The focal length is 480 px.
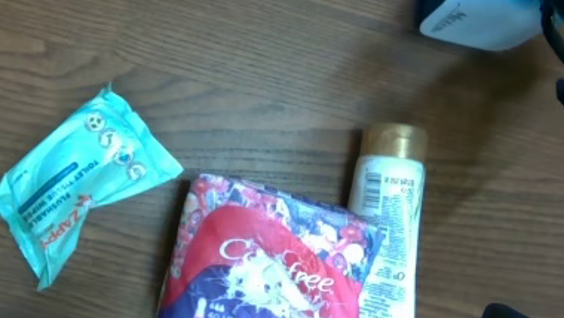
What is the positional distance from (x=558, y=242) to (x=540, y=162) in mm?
70

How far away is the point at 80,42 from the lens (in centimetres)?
34.5

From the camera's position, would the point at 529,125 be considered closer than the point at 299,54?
No

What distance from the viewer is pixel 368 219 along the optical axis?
353 mm

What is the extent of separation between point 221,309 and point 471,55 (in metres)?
0.308

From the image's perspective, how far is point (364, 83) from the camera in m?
0.411

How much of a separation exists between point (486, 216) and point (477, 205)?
1.2 cm

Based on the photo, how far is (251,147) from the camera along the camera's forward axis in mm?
377

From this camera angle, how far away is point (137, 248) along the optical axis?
0.343 m

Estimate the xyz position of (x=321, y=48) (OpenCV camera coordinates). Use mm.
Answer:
(31, -90, 403)

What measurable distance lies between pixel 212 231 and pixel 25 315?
15.1 centimetres

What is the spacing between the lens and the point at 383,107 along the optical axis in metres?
0.414

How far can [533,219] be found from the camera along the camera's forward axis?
446 mm

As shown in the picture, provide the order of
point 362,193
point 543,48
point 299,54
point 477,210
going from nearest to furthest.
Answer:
point 362,193, point 299,54, point 477,210, point 543,48

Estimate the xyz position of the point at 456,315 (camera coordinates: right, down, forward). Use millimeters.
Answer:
(140, 128, 415)

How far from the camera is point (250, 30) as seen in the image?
38.6 cm

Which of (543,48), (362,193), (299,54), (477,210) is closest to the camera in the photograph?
(362,193)

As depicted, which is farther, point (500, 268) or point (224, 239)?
point (500, 268)

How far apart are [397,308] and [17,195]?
0.274 metres

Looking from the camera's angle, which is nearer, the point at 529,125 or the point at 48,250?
the point at 48,250

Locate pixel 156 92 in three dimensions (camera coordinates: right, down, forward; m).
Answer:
(-0.096, -0.050, 0.359)

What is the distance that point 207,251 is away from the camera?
0.299 meters

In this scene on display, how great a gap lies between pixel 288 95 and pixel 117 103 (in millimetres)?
136
